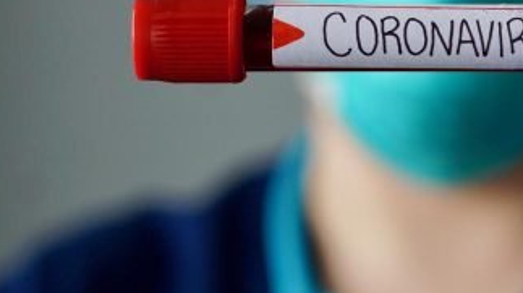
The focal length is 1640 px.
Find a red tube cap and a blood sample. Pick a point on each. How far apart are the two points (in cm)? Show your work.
Red tube cap: at (188, 38), depth ≈ 30.3 cm
Blood sample: at (369, 38), depth ≈ 30.1 cm
Difference across the image ≈ 3.3 cm
Depth difference = 30.3 - 30.1 = 0.2 cm
Total distance = sqrt(difference across the image^2 + depth difference^2) = sqrt(3.3^2 + 0.2^2) = 3.3 cm
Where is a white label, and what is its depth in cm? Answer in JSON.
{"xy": [425, 38], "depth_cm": 30.1}
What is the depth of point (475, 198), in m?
0.446
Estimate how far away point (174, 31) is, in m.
0.303
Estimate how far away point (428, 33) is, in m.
0.301
